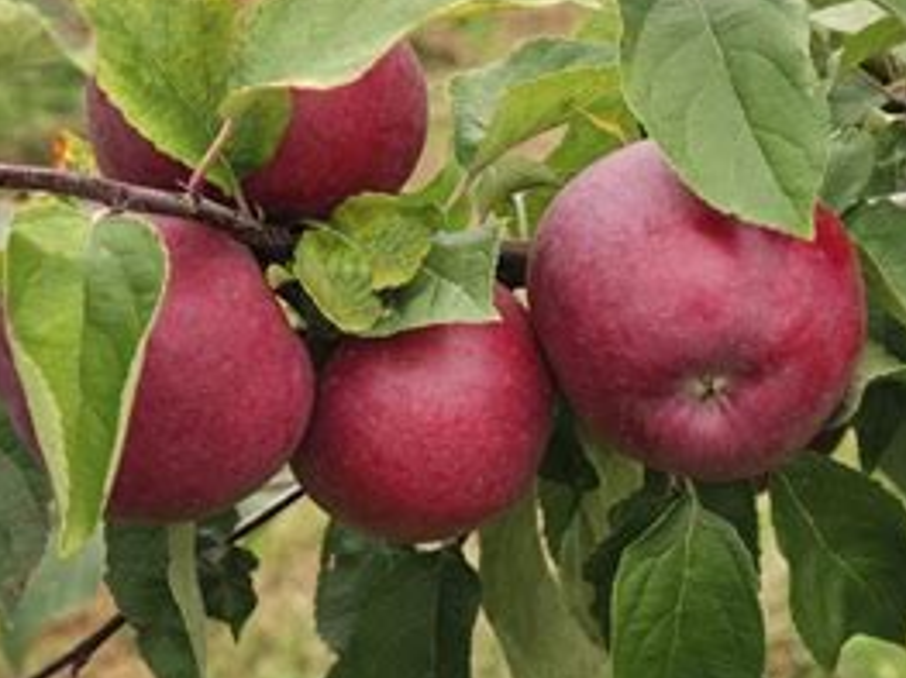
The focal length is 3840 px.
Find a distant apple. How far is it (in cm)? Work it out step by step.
Position in the image: (315, 129)
Opposite edges: (91, 118), (428, 125)
Apparent size = √((428 − 91)² + (125 − 118)²) = 337 px
True size ≈ 7.8 cm
Depth = focal length × true size / apparent size = 3840 × 7.8 / 337 = 88.9 cm
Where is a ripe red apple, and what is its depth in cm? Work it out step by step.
Position in the image: (694, 321)
Opposite edges: (542, 225), (831, 411)
Apparent size = √((831 − 542)² + (411 − 225)²) = 344 px
True size ≈ 7.8 cm
Depth = focal length × true size / apparent size = 3840 × 7.8 / 344 = 87.1 cm
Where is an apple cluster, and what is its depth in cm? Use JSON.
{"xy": [463, 394], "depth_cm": 87.4}
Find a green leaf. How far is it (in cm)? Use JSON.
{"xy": [380, 1], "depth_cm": 84.2}
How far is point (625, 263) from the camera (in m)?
0.865
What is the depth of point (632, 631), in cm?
93.0
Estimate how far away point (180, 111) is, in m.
0.853
